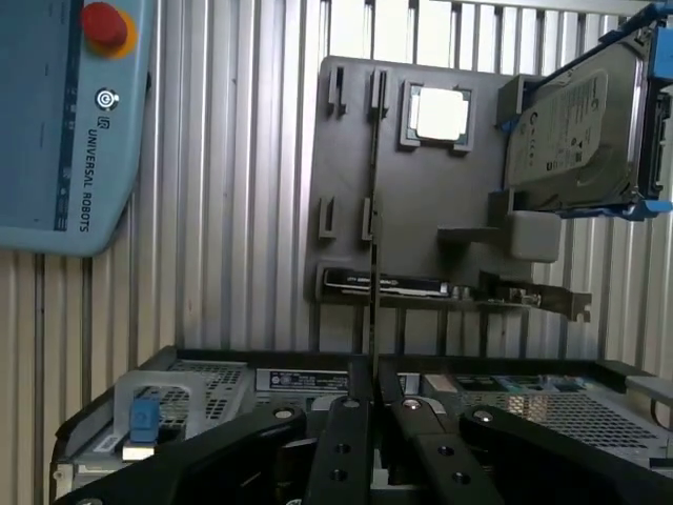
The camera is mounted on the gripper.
Could you estimate how far the hard drive located at (573, 126) is from the camera, in centimeters? Number only. Answer: 27.8
The hard drive located at (573, 126) from the ram located at (374, 210), distance, in centimeters? Number only. Answer: 15.6
What's the camera's distance to the surface at (646, 406), in centimeters? Number only. Answer: 31.1
distance camera the surface at (200, 320)
[centimeters] Number only. Answer: 36.5
From the viewpoint of this shot, is the surface at (344, 443) under 20 cm away? Answer: Yes.
